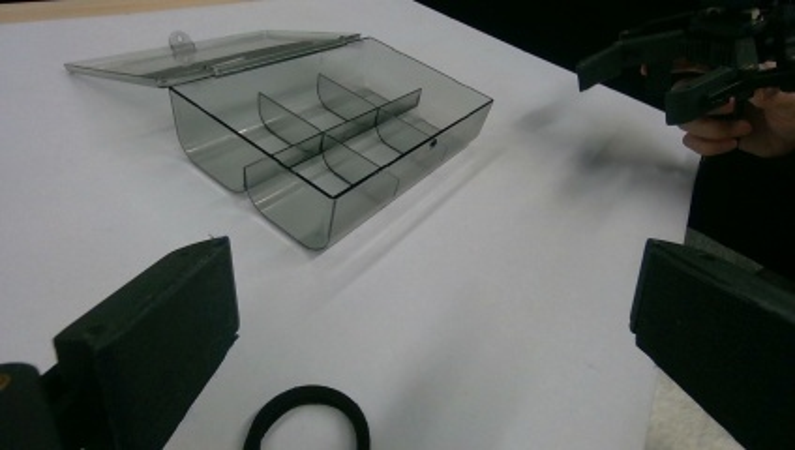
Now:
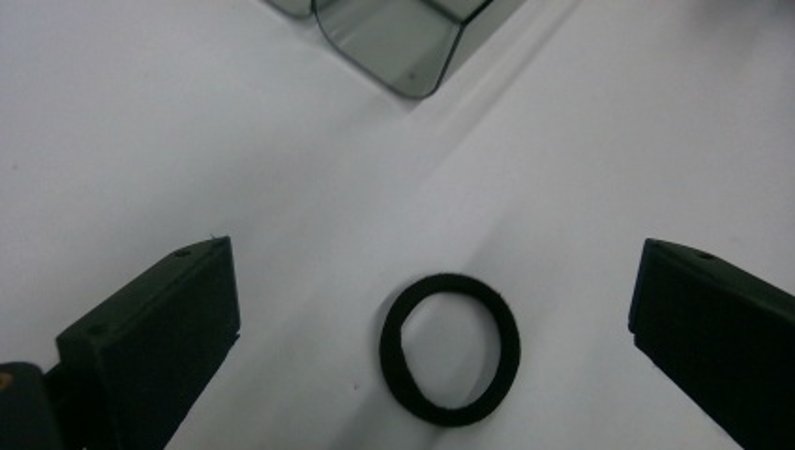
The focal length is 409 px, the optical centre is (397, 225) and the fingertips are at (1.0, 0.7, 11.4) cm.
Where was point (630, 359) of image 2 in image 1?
out of view
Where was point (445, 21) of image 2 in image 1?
[324, 197]
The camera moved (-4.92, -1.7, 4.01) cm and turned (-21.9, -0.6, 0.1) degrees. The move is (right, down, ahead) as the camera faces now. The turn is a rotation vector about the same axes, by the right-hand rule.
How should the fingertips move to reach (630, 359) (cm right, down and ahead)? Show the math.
Same point in image 1: out of view, so can't triangulate
Depth by eye ≈ 14.9 cm
Right of the camera = (x - centre x) · depth / focal length = (630 - 397) · 14.9 / 409 = 8.5 cm
Down from the camera = (y - centre y) · depth / focal length = (359 - 225) · 14.9 / 409 = 4.9 cm
From the fingertips = (right, down, depth) - fingertips = (8.5, 4.9, 14.9) - (1.0, 0.7, 11.4) = (7.5, 4.2, 3.5) cm
Would closing now pinch that exact spot? no
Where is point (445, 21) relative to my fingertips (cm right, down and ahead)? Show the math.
Same point in image 1: (324, 197)
Lens distortion: small
Corrected for the turn = (324, 197) rotated by (21.9, 0.6, -0.1) degrees = (321, 28)
Disparity in x = 321 - 445 = -124 px
Pixels from centre = 321 - 397 = -76 px
Depth = (focal length · move right - pixels from centre · move ahead) / disparity = (409 · (-4.92) - (-76) · 4.01) / (-124) = (-2012.28 - (-304.76)) / (-124) = -1707.52 / (-124) = 13.8 cm
Right of the camera = (x - centre x) · depth / focal length = (445 - 397) · 13.8 / 409 = 1.6 cm
Down from the camera = (y - centre y) · depth / focal length = (21 - 225) · 13.8 / 409 = -6.9 cm
From the fingertips = (right, down, depth) - fingertips = (1.6, -6.9, 13.8) - (1.0, 0.7, 11.4) = (0.6, -7.6, 2.4) cm
Would closing now pinch that exact spot? no
